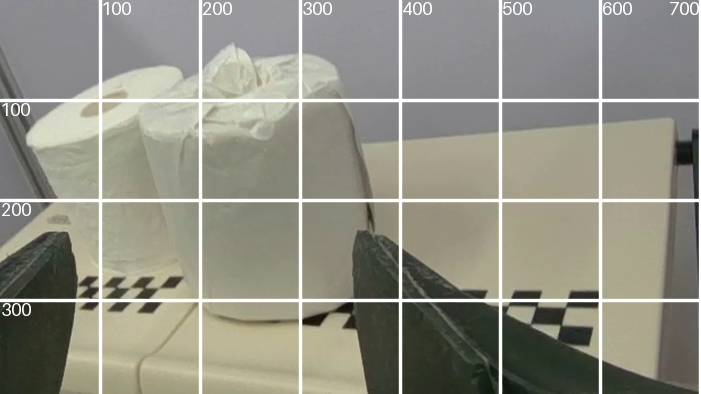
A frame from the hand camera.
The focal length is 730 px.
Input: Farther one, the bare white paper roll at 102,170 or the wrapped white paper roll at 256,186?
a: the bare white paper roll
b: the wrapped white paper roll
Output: a
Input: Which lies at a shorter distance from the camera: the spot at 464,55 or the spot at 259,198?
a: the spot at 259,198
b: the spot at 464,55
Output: a
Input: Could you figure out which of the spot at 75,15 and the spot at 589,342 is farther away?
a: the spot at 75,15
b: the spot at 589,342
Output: a
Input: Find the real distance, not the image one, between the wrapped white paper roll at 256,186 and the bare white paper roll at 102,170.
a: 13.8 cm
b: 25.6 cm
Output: a
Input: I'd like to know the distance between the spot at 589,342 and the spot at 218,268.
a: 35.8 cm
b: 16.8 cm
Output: b
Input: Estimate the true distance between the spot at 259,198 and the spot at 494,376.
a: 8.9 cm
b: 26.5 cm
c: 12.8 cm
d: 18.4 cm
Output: b
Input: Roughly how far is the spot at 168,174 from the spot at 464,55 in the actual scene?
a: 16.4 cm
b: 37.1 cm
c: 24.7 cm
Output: b
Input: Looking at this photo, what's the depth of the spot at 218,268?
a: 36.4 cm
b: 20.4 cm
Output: a
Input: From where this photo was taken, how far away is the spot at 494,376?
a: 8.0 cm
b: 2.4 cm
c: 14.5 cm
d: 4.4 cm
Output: a
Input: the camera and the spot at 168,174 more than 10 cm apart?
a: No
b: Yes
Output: b
